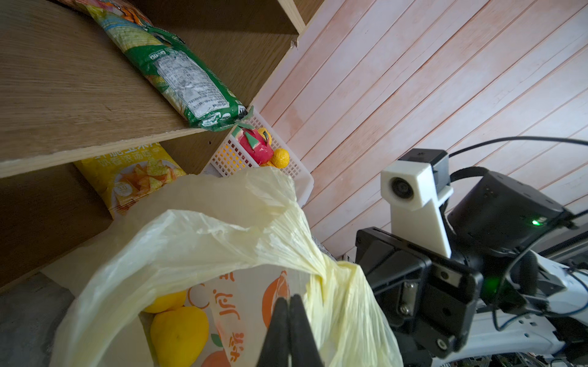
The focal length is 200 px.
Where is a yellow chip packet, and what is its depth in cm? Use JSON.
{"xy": [127, 173], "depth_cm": 28.4}
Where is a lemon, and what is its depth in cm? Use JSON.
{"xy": [180, 326], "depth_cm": 20.5}
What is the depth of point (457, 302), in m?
0.154
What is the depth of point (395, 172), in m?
0.160
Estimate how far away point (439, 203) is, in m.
0.163
